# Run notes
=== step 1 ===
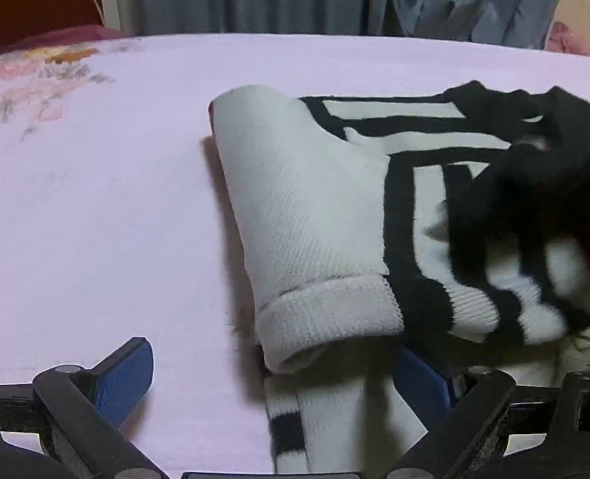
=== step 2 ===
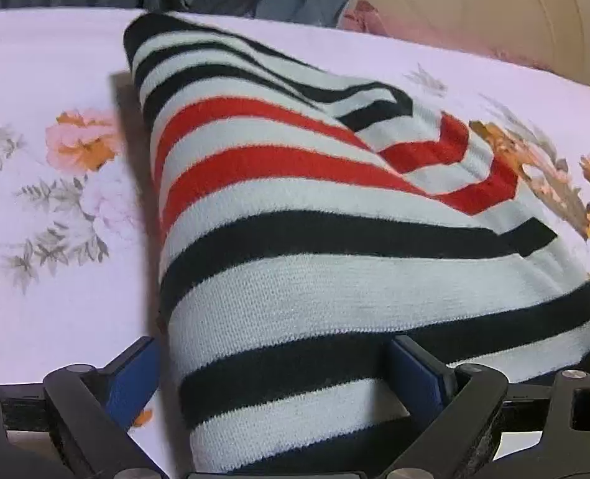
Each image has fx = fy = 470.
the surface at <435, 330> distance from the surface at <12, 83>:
12 inches
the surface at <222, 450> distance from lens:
5 inches
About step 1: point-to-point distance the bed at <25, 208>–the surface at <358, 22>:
55 inches
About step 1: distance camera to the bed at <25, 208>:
9 inches
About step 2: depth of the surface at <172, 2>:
50 inches
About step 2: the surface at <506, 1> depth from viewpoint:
66 inches
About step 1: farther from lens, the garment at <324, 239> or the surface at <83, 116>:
the surface at <83, 116>
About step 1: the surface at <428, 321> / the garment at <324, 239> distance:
2 inches
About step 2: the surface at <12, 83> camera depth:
11 inches
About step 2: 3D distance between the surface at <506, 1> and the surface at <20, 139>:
81 inches
